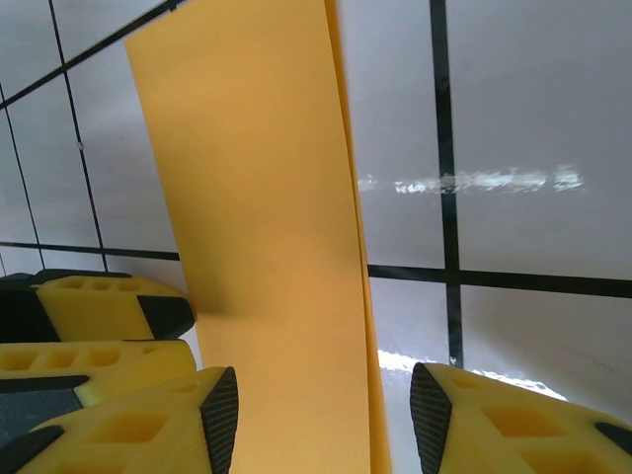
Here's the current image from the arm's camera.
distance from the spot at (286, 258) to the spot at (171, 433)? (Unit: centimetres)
The distance separating the spot at (286, 258) and the spot at (171, 433) is roughly 8.2cm.
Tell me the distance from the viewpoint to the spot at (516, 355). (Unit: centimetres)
The spot at (516, 355) is at a depth of 9.8cm.
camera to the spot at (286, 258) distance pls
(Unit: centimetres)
The spot at (286, 258) appears at a camera distance of 13.8cm.
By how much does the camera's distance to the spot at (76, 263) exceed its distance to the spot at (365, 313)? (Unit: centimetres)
The range offset of the spot at (76, 263) beyond the spot at (365, 313) is 12.6cm.
